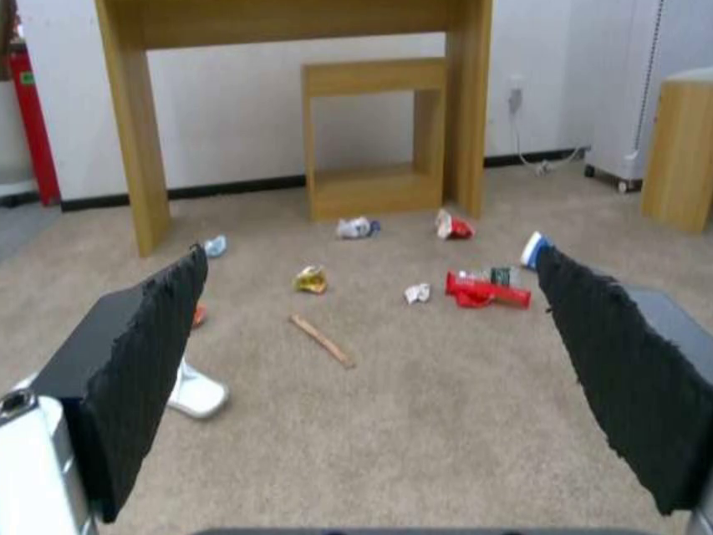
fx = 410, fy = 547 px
The distance from the camera to pixel x=232, y=464 is 0.72 m.
The straight-line distance between pixel x=292, y=5 and pixel x=551, y=83 is 1.46 m.
In terms of distance to the camera, between pixel x=80, y=271 and pixel x=551, y=83 the larger belongs to pixel x=551, y=83.
